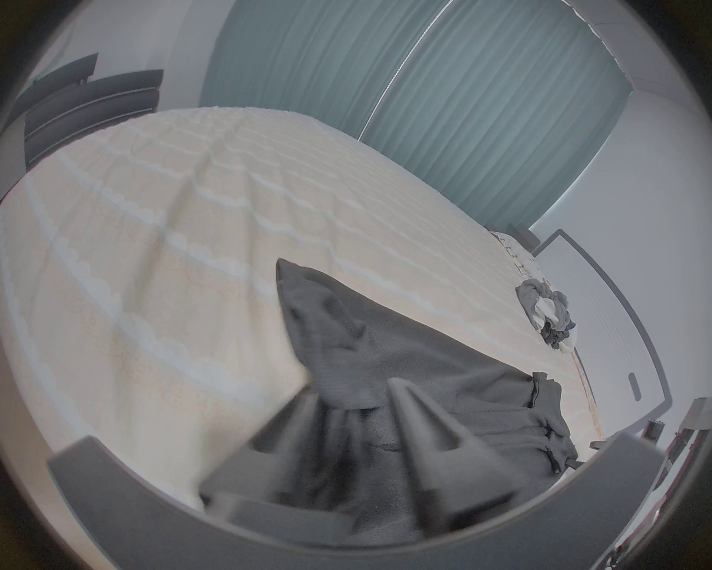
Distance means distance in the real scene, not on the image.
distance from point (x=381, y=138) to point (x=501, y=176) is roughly 1.03 m
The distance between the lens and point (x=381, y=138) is 1.24 m.
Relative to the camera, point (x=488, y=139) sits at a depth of 1.05 m.
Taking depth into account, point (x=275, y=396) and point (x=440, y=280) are 0.28 m apart.
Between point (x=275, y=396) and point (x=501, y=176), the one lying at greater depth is point (x=501, y=176).
